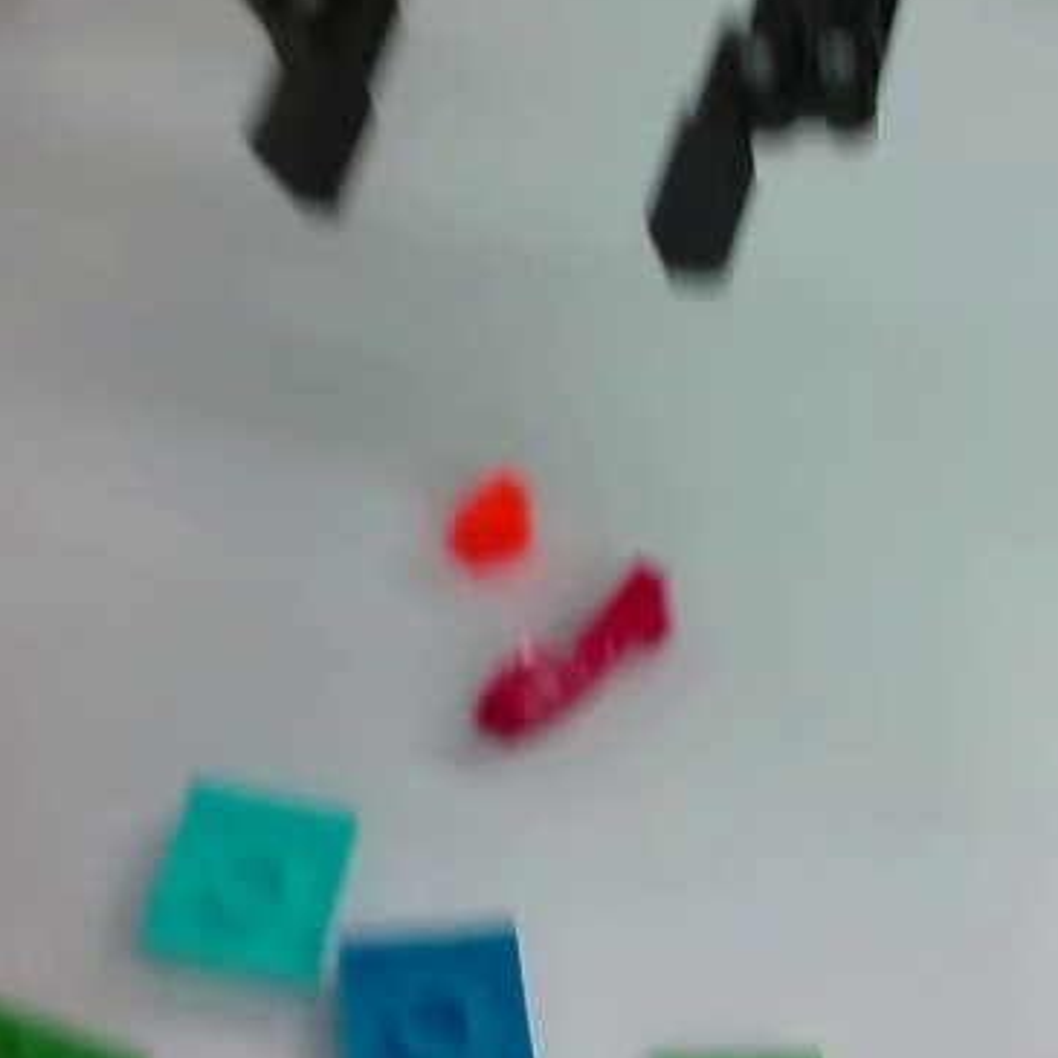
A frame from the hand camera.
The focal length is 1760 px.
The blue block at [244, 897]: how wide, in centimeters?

A gripper closing on the blue block at [244, 897] needs an opening of about 3.0 centimeters.

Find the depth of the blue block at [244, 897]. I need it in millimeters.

The blue block at [244, 897] appears at a camera distance of 307 millimeters.

